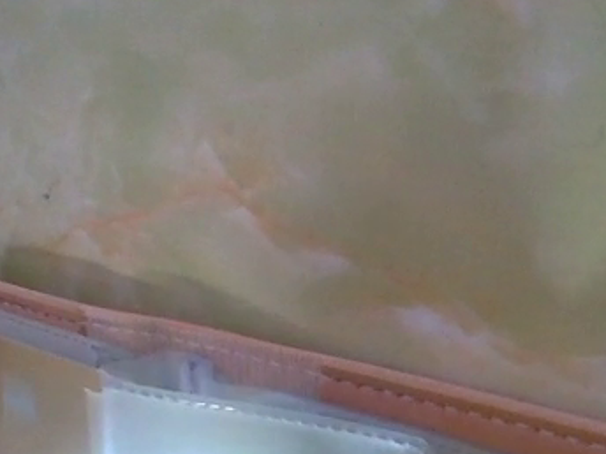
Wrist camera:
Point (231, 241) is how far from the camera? 10.6 cm
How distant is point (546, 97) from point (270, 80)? 3.9 cm
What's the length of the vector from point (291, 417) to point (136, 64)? 6.0 cm
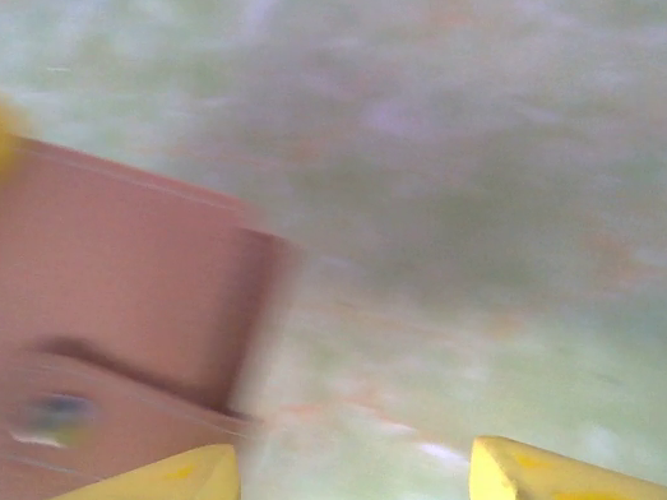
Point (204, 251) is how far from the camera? 10.7 cm
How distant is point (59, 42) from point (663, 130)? 32.8 cm
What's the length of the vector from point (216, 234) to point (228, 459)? 4.6 cm
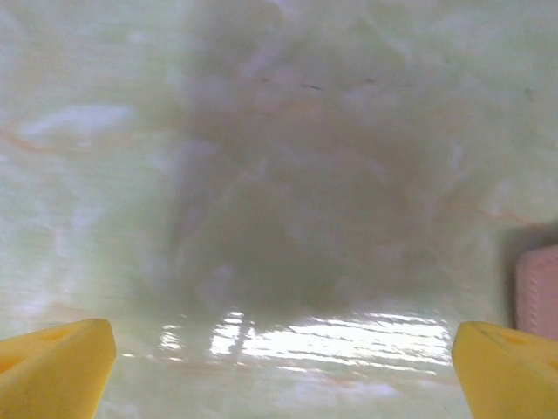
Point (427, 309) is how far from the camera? 11.3 cm
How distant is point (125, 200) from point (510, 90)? 12.0 cm
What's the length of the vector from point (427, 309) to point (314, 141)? 6.7 cm
